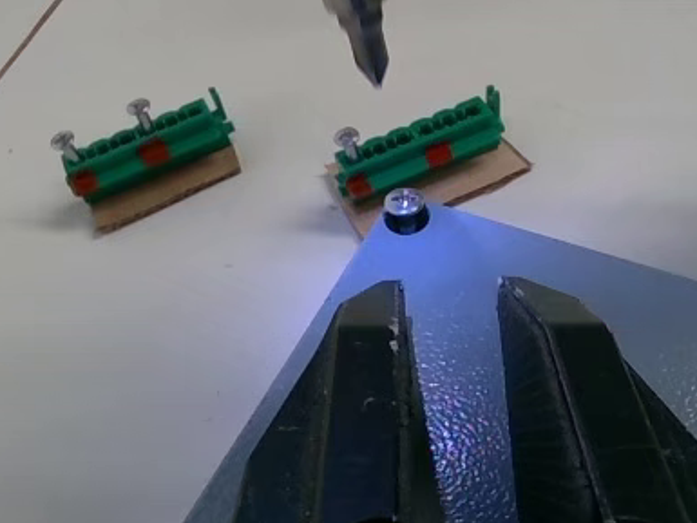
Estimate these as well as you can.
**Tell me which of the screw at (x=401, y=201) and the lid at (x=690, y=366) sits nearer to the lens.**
The lid.

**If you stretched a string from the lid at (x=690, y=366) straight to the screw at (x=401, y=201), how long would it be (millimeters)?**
53 millimeters.

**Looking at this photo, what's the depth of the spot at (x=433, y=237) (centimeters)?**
12.0 centimeters.

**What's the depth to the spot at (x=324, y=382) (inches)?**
3.0 inches.

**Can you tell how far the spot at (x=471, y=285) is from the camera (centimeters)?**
11.2 centimeters.

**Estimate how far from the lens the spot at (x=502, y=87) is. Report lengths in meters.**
0.228 meters.

